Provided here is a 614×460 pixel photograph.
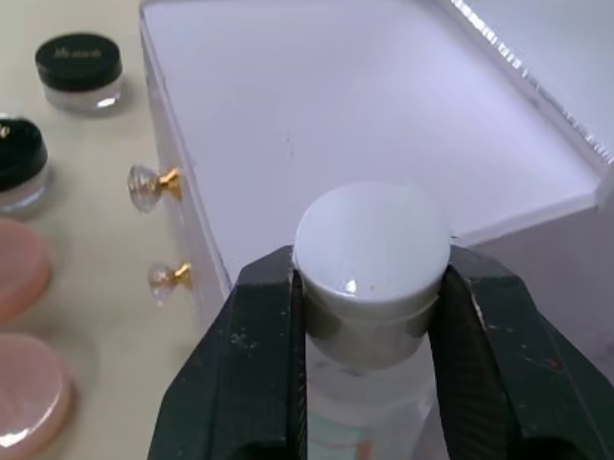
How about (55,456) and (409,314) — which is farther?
(55,456)

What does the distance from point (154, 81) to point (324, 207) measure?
14.4cm

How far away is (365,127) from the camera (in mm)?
194

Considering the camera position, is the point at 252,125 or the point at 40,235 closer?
the point at 252,125

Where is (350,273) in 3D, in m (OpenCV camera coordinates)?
(0.006, 0.006, 0.083)

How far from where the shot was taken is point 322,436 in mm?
111

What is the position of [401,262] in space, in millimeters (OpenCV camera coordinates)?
(14, 5, 85)

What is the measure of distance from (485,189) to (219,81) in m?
0.098

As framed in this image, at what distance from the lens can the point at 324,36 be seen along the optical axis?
0.752 ft

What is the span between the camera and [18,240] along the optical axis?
0.285 meters

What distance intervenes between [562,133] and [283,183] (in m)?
0.095

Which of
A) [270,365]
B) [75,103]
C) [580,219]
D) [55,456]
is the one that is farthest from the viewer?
[75,103]

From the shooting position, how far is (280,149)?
18.4cm

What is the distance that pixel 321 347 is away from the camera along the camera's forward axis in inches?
3.65

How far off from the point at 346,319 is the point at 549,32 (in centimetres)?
19.7

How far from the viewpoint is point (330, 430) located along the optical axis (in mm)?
108

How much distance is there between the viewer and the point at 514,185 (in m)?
0.177
